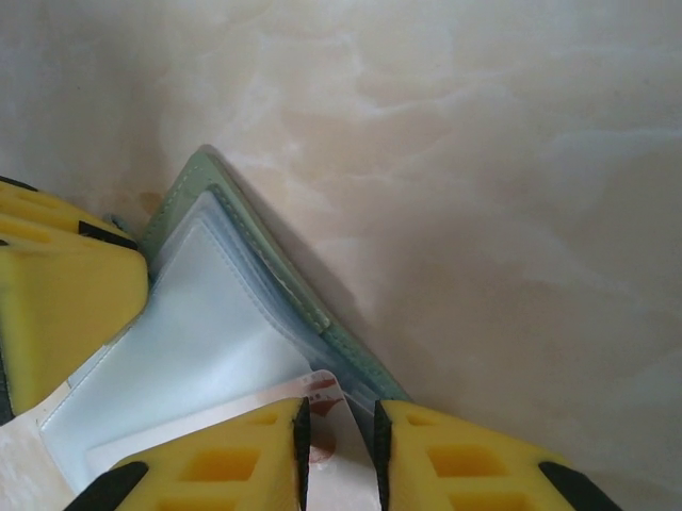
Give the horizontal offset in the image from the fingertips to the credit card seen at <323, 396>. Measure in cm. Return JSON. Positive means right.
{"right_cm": -0.5}
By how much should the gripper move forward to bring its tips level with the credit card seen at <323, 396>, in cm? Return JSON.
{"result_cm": 1.1}
